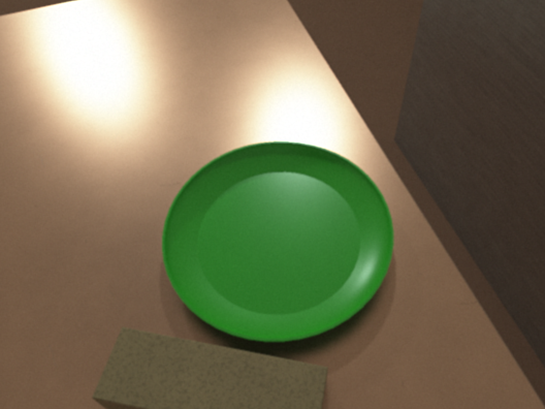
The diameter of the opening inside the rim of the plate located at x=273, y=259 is 0.22 metres.
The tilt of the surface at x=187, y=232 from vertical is 65°.
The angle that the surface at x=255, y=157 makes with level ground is 32°.
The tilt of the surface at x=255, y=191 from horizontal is 0°.
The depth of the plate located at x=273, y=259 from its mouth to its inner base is 0.02 metres.
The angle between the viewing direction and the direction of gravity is 34°.
